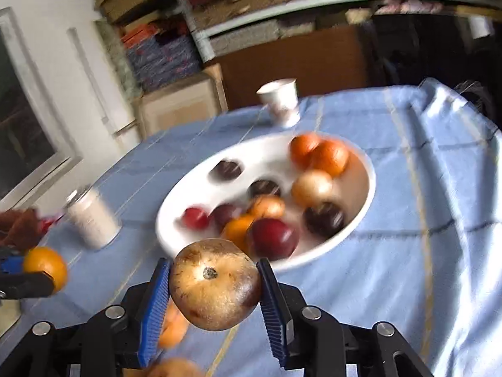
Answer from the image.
Looking at the picture, what's the actual width of the round brown fruit?
Answer: 4.3cm
Which is closer to the camera if you compare the plate and the round brown fruit?
Answer: The round brown fruit
Give an estimate of the distance between the plate at (364, 207) and the round brown fruit at (215, 283).
Answer: 16.5cm
